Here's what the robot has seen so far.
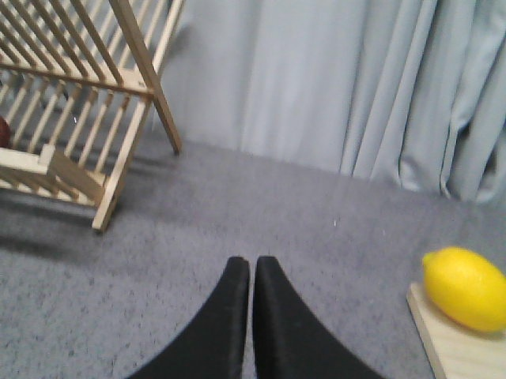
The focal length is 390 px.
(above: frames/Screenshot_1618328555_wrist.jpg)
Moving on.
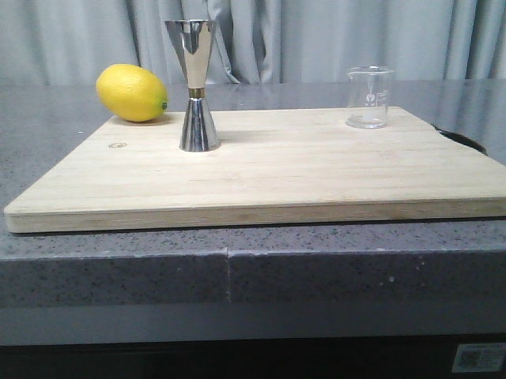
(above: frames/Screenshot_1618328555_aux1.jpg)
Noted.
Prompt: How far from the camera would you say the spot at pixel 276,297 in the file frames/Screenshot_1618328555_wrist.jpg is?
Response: Approx. 87 mm.

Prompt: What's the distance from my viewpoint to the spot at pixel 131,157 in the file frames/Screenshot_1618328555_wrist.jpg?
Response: Approx. 488 mm.

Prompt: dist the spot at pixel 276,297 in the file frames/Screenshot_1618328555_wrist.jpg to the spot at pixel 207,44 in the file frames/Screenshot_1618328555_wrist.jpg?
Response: Approx. 658 mm.

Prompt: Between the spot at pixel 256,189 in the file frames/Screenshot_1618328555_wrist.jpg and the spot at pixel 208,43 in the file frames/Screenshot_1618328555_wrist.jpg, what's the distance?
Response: Approx. 274 mm.

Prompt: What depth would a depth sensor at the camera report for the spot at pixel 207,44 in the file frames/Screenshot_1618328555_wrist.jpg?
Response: Approx. 687 mm.

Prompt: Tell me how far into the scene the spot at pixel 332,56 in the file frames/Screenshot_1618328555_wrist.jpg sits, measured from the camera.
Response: Approx. 670 mm.

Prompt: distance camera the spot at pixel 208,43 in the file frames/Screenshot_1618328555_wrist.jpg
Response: Approx. 687 mm.

